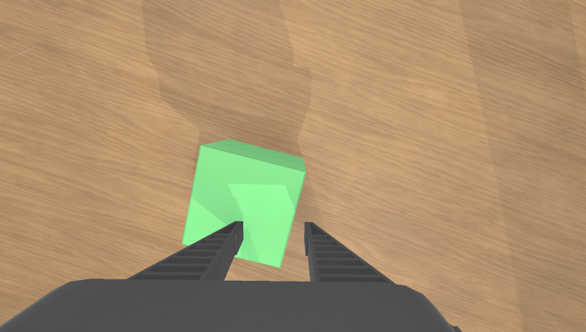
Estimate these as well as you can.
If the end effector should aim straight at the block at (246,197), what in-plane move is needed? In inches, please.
0.6 to the left, 0.7 up

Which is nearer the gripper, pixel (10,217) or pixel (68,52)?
pixel (68,52)

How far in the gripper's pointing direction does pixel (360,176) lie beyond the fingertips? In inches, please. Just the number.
2.4

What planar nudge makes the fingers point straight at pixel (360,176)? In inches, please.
2.4 to the right, 0.7 up

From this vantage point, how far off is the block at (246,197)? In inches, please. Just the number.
5.1

